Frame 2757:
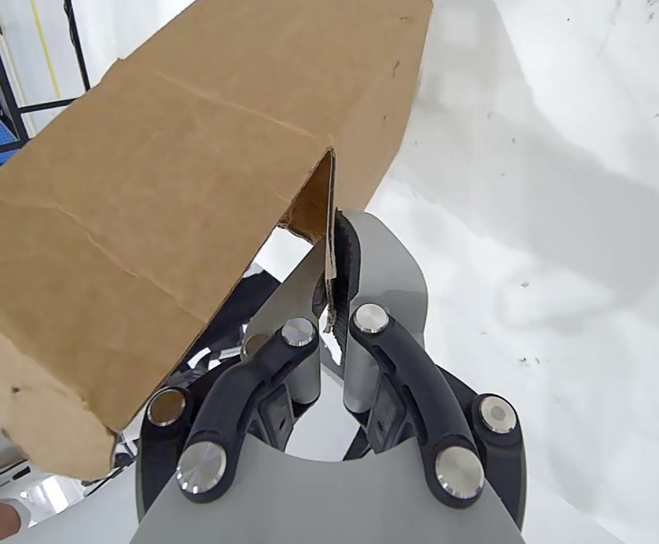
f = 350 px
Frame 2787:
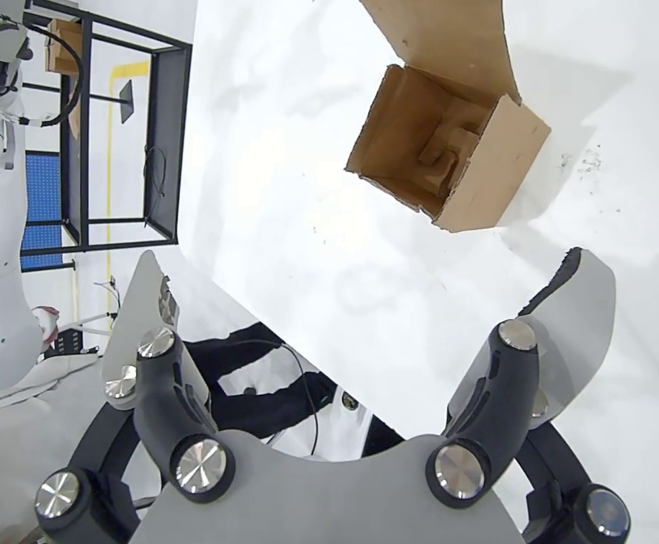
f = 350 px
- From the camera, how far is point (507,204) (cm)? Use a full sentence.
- Point (507,204) is at a depth of 24.4 centimeters.
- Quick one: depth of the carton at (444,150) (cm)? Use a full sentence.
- The carton at (444,150) appears at a camera distance of 25.5 centimeters.
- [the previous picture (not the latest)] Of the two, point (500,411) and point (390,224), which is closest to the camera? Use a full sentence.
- Comparing point (500,411) and point (390,224), the smaller distance from the camera belongs to point (500,411).
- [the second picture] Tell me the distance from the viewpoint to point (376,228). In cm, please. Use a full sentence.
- Point (376,228) has a depth from the camera of 33.6 centimeters.
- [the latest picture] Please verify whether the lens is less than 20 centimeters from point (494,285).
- no
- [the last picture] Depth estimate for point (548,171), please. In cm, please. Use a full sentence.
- The estimated depth of point (548,171) from the camera is 22.3 centimeters.
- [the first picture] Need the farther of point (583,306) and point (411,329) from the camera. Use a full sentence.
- Of the pair point (583,306) and point (411,329), the one farther out is point (583,306).
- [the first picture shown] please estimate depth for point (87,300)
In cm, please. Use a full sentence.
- The camera sees point (87,300) at a depth of 8.6 centimeters.
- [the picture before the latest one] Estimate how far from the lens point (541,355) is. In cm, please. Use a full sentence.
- The camera depth at point (541,355) is 20.1 centimeters.
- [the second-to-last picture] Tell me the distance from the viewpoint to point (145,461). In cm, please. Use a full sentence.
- The z-distance from the camera to point (145,461) is 7.1 centimeters.
